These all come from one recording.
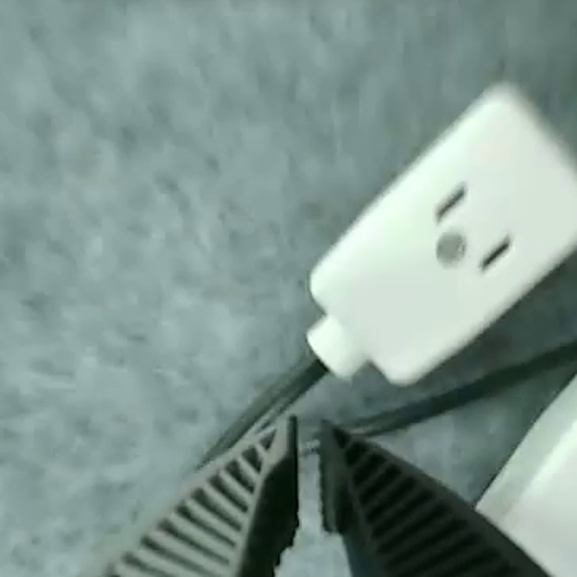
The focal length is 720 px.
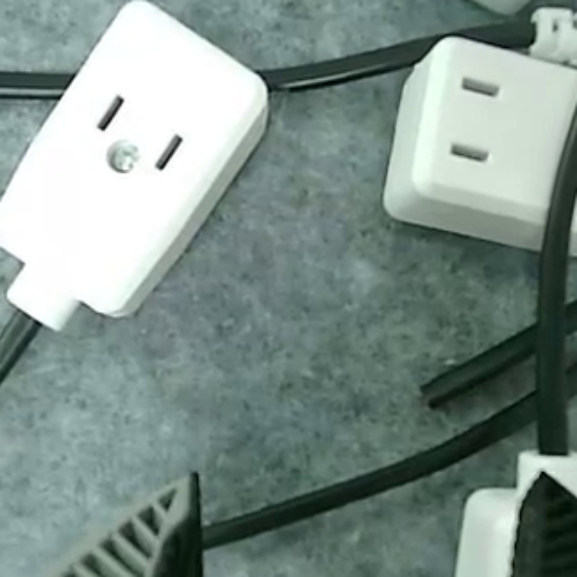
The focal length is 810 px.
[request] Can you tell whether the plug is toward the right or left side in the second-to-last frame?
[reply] right
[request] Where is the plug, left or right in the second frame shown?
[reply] left
